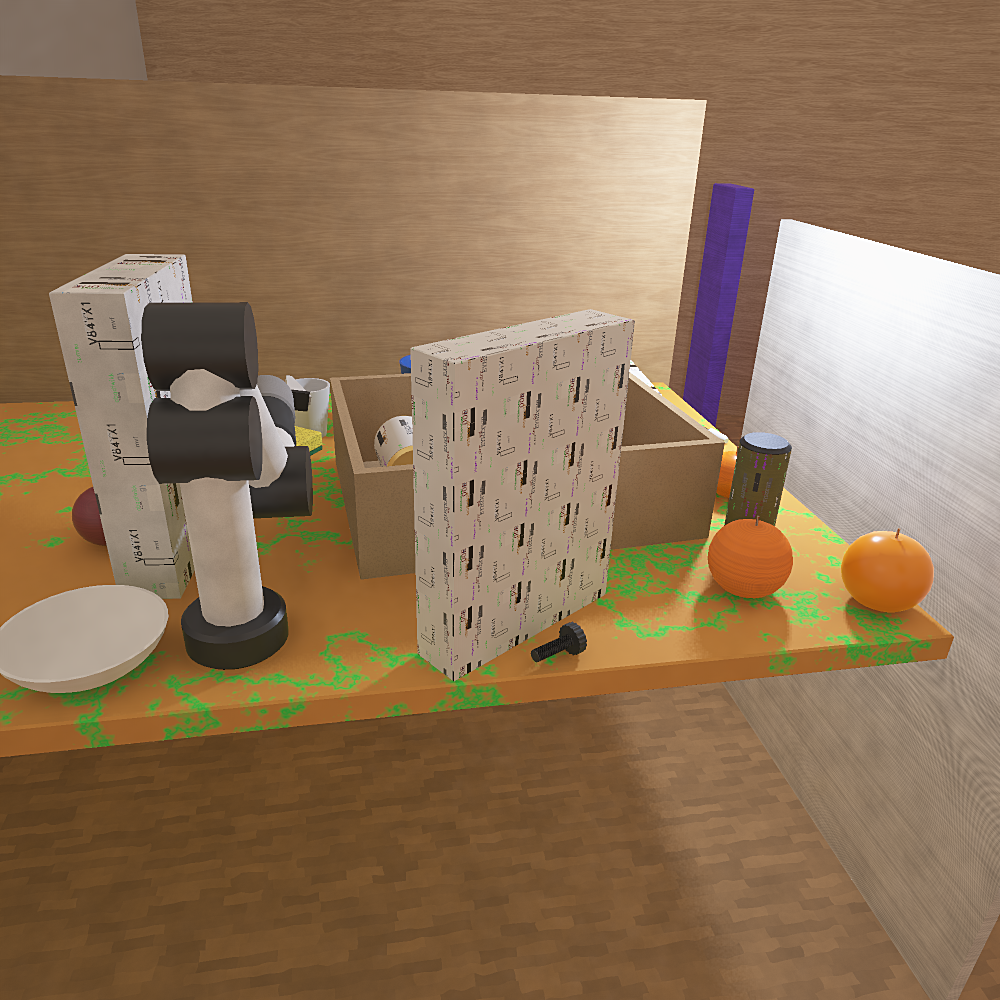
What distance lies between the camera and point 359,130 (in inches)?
44.99

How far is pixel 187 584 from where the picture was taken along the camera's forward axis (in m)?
0.784

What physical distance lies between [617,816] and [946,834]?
0.509 meters

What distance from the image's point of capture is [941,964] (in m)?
1.054

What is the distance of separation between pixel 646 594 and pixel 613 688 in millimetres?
130

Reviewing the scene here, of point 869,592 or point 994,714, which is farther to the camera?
point 994,714

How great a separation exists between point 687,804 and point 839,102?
235.8 cm

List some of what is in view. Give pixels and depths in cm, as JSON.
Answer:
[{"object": "bolt", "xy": [566, 642], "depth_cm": 69.2}, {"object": "bowl", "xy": [81, 638], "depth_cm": 69.8}]

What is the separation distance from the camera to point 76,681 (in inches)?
23.76

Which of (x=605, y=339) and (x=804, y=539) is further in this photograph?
(x=804, y=539)

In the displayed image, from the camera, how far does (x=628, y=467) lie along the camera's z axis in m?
0.831

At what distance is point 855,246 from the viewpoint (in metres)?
1.147

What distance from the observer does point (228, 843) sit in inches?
50.07

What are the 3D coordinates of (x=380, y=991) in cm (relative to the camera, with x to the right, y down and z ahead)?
(-16.4, 67.3, 106.8)

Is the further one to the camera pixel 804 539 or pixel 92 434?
pixel 804 539

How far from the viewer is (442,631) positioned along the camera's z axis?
655mm

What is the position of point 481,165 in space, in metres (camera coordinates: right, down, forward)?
(-0.028, -0.512, 1.194)

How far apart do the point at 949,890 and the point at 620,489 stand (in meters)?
0.729
